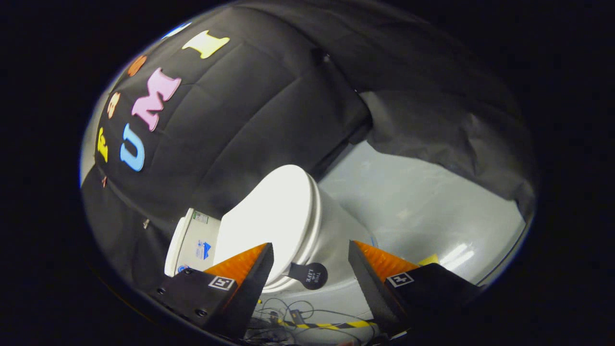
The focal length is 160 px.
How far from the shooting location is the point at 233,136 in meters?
0.54

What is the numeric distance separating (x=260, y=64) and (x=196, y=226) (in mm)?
806

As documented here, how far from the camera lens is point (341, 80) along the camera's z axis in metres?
0.52

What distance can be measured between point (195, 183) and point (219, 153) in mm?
211

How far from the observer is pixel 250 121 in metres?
0.52

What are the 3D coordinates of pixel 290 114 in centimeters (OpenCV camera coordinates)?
(-8.3, -26.7, 55.4)

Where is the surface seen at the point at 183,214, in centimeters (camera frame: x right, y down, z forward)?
(-67.2, 23.9, 56.9)

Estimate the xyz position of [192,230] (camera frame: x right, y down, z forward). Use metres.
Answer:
(-0.504, 0.269, 0.460)

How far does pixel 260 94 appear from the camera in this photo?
483 millimetres

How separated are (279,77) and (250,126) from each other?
0.25m

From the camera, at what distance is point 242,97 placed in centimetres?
46.8

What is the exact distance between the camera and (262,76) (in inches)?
17.45

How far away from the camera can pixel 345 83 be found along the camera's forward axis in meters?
0.53

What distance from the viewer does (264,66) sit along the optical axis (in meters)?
0.42

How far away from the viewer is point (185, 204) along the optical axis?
0.57 meters
